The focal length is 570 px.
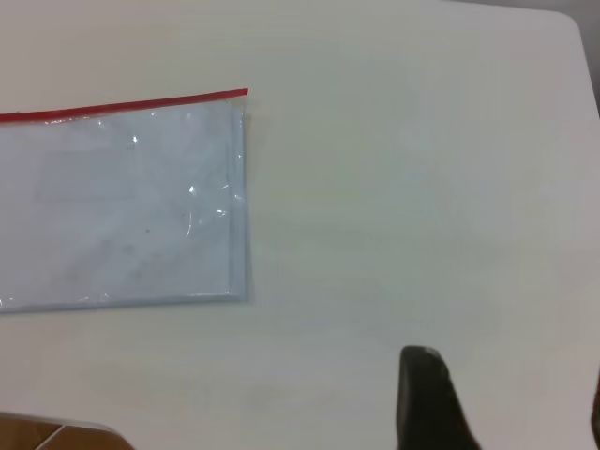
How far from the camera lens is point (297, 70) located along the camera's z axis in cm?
65.8

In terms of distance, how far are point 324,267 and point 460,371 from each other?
147 millimetres

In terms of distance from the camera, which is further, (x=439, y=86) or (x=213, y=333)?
(x=439, y=86)

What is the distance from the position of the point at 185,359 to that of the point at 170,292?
0.214ft

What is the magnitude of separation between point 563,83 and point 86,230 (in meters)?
0.542

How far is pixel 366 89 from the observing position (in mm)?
646

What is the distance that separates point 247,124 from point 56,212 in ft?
0.695

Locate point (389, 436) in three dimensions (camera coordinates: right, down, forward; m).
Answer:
(0.074, 0.163, 0.452)

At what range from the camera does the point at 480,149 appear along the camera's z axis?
0.604 meters

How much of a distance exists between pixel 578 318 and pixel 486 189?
149 mm

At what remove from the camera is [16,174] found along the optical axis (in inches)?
22.53

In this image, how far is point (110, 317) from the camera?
0.503 meters

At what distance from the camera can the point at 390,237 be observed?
21.51 inches

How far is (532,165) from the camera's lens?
0.594 m

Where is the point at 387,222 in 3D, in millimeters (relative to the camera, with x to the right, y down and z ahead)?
(90, -7, 555)

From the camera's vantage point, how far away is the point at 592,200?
57.3 centimetres

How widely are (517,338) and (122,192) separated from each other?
1.276ft

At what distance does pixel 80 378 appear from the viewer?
47.5cm

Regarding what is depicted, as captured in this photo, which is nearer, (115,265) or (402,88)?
(115,265)

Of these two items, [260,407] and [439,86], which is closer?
[260,407]

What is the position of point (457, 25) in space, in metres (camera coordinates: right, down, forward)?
(0.199, -0.250, 0.703)
